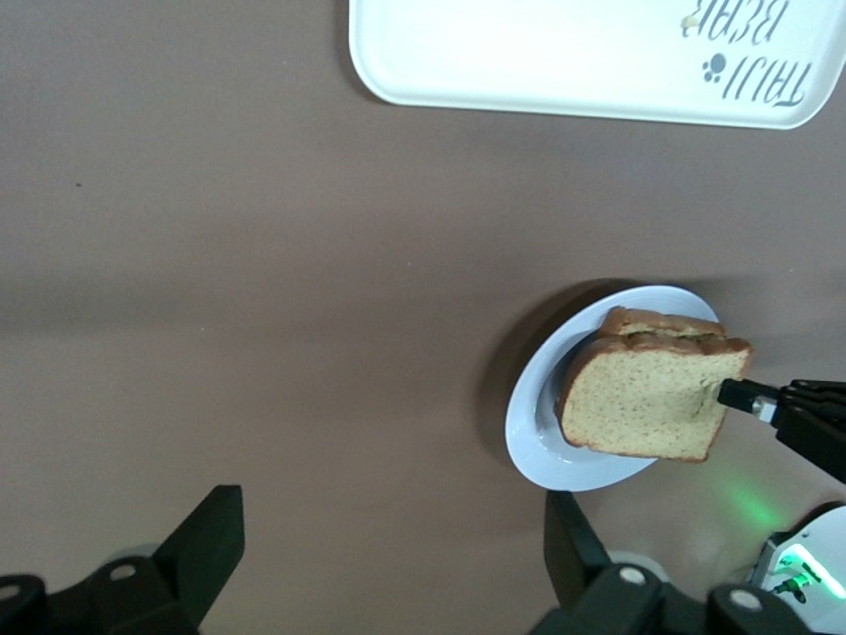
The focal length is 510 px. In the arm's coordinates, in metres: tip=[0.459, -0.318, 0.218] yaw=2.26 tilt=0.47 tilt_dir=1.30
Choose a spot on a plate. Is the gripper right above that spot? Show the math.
Plate: at (545, 457)
Spot straight below the gripper: (319, 272)
Error right in the image ≈ 0.183 m
Error up in the image ≈ -0.198 m
Image right, in the arm's axes = (cos(yaw), sin(yaw)) = (cos(2.26), sin(2.26)) = (-0.636, 0.772)
Image up, in the arm's axes = (-sin(yaw), cos(yaw)) = (-0.772, -0.636)
Move = error right · image right + error up · image up = 0.183 · (-0.636, 0.772) + (-0.198) · (-0.772, -0.636) = (0.036, 0.267) m
New position = tip + move = (0.459, -0.318) + (0.036, 0.267) = (0.495, -0.051) m
Length of the move = √(0.036² + 0.267²) = 0.269 m
Lined up (within 0.02 m)? 0.269 ≥ 0.02, so no
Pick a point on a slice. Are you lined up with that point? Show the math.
Slice: at (639, 396)
Spot straight below the gripper: (319, 272)
Error right in the image ≈ 0.236 m
Error up in the image ≈ -0.113 m
Image right, in the arm's axes = (cos(yaw), sin(yaw)) = (cos(2.26), sin(2.26)) = (-0.636, 0.772)
Image up, in the arm's axes = (-sin(yaw), cos(yaw)) = (-0.772, -0.636)
Move = error right · image right + error up · image up = 0.236 · (-0.636, 0.772) + (-0.113) · (-0.772, -0.636) = (-0.063, 0.254) m
New position = tip + move = (0.459, -0.318) + (-0.063, 0.254) = (0.396, -0.064) m
Length of the move = √((-0.063)² + 0.254²) = 0.262 m
Lined up (within 0.02 m)? 0.262 ≥ 0.02, so no
